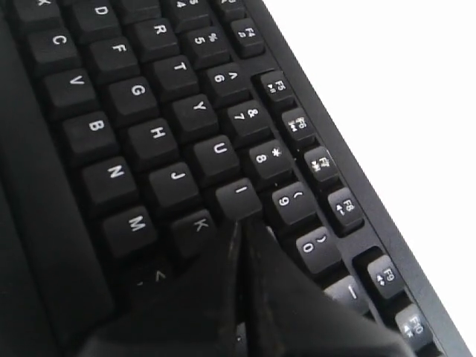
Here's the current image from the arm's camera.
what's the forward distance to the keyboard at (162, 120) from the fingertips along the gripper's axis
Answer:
Looks like 3.4 cm.
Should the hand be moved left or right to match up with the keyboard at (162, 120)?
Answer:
left
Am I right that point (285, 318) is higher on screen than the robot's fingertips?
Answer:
No.
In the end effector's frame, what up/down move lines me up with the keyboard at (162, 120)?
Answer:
Move the gripper 4.0 cm up.
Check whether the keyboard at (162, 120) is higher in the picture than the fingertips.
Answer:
Yes.
